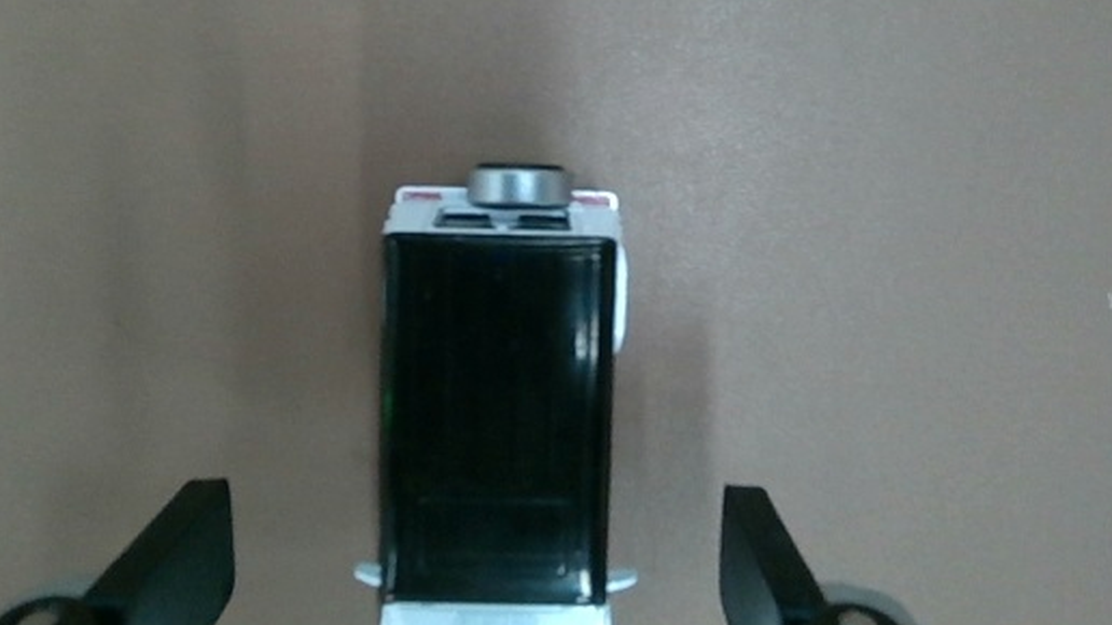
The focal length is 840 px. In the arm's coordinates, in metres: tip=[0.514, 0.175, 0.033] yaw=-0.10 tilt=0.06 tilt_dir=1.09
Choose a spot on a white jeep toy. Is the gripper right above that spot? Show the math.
White jeep toy: at (496, 427)
Spot straight below the gripper: (484, 507)
Offset right in the picture ≈ 0.003 m
Offset up in the picture ≈ 0.017 m
Picture right, in the arm's axes = (cos(yaw), sin(yaw)) = (cos(-0.10), sin(-0.10)) = (0.995, -0.100)
Picture up, in the arm's axes = (-sin(yaw), cos(yaw)) = (0.100, 0.995)
Move = offset right × picture right + offset up × picture up = 0.003 × (0.995, -0.100) + 0.017 × (0.100, 0.995) = (0.005, 0.017) m
Target = tip + move = (0.514, 0.175) + (0.005, 0.017) = (0.519, 0.192) m
Length of the move = √(0.005² + 0.017²) = 0.018 m
Lined up (within 0.02 m)? 0.018 < 0.02, so yes
